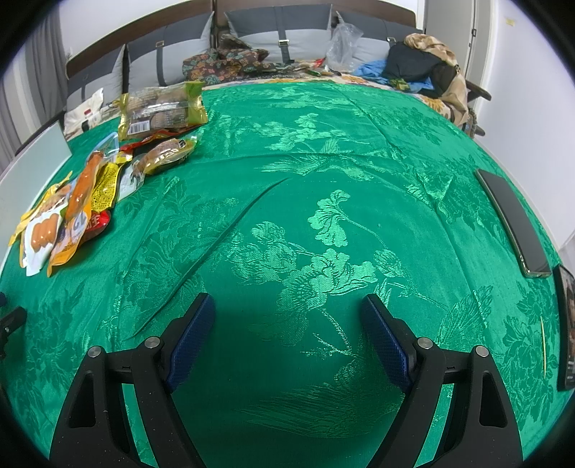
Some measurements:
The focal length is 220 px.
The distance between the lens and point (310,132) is 247 millimeters.
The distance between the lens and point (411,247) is 141 millimeters.
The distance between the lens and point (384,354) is 79 millimeters.
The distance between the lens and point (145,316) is 113 millimeters.
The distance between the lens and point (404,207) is 166 millimeters.
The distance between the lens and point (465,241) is 142 millimeters.
